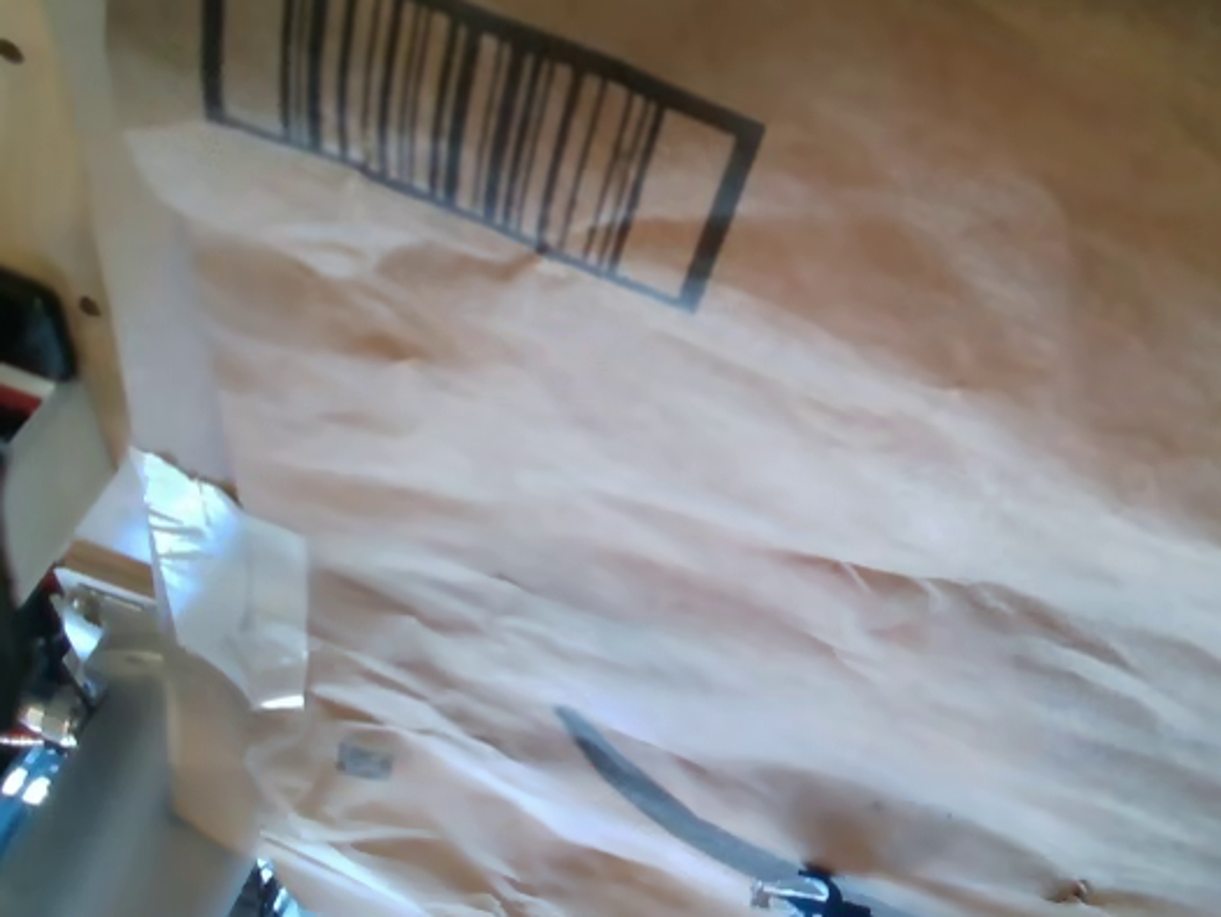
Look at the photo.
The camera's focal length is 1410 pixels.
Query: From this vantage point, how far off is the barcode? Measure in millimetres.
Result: 178 mm
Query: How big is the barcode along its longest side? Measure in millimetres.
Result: 71 mm
